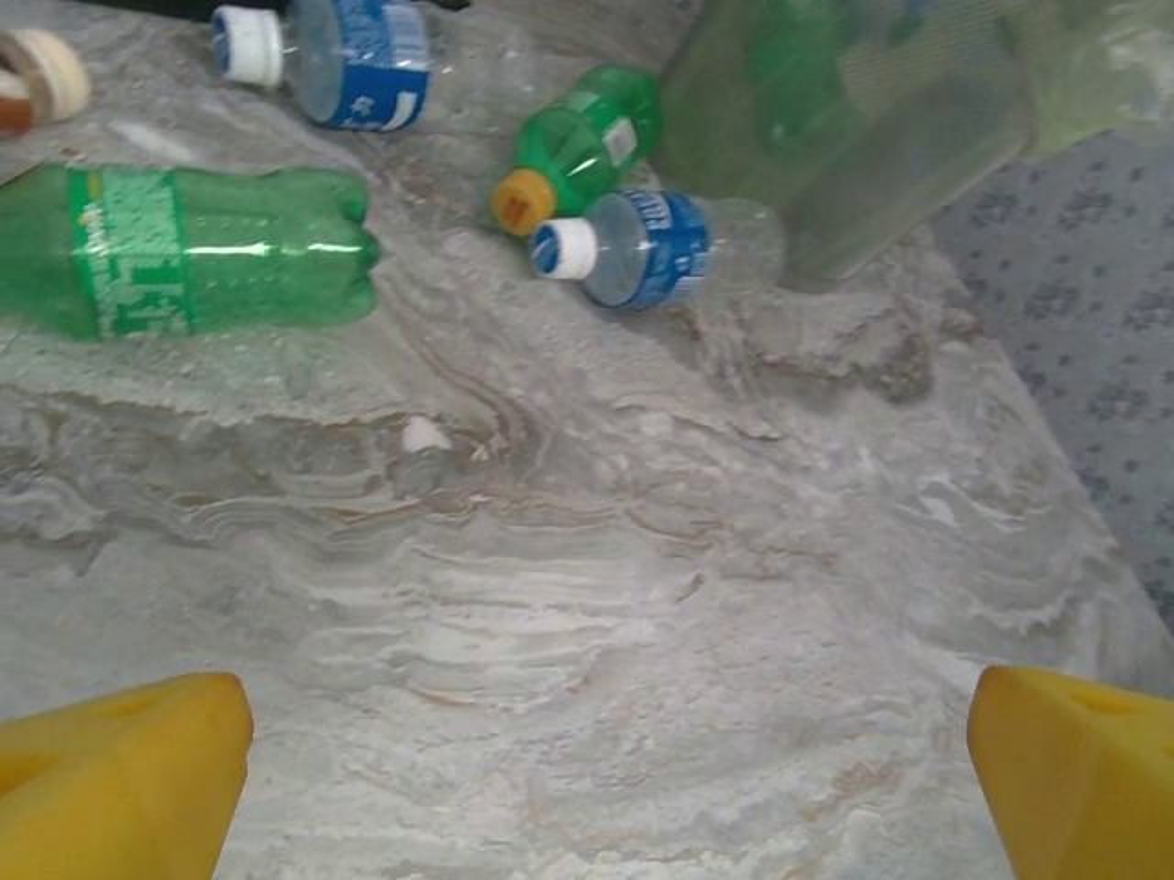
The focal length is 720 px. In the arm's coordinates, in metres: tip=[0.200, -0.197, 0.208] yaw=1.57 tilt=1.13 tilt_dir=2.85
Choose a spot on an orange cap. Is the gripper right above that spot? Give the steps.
Orange cap: at (523, 200)
Where the gripper would land: (301, 837)
Gap right in the image ~ 0.035 m
Gap up in the image ~ 0.282 m
Image right, in the arm's axes = (cos(yaw), sin(yaw)) = (cos(1.57), sin(1.57)) = (0.001, 1.000)
Image up, in the arm's axes = (-sin(yaw), cos(yaw)) = (-1.000, 0.001)
Move = gap right * image right + gap up * image up = 0.035 * (0.001, 1.000) + 0.282 * (-1.000, 0.001) = (-0.282, 0.035) m
Goal = tip + move = (0.200, -0.197) + (-0.282, 0.035) = (-0.082, -0.162) m
Distance to move = sqrt((-0.282)**2 + 0.035**2) = 0.284 m
Lined up (within 0.02 m)? 0.284 >= 0.02, so no
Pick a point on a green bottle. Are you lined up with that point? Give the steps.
Green bottle: at (112, 252)
Where the gripper would land: (301, 837)
Gap right in the image ~ -0.107 m
Gap up in the image ~ 0.157 m
Image right, in the arm's axes = (cos(yaw), sin(yaw)) = (cos(1.57), sin(1.57)) = (0.001, 1.000)
Image up, in the arm's axes = (-sin(yaw), cos(yaw)) = (-1.000, 0.001)
Move = gap right * image right + gap up * image up = -0.107 * (0.001, 1.000) + 0.157 * (-1.000, 0.001) = (-0.157, -0.107) m
Goal = tip + move = (0.200, -0.197) + (-0.157, -0.107) = (0.043, -0.304) m
Distance to move = sqrt((-0.157)**2 + (-0.107)**2) = 0.190 m
Lined up (within 0.02 m)? 0.190 >= 0.02, so no
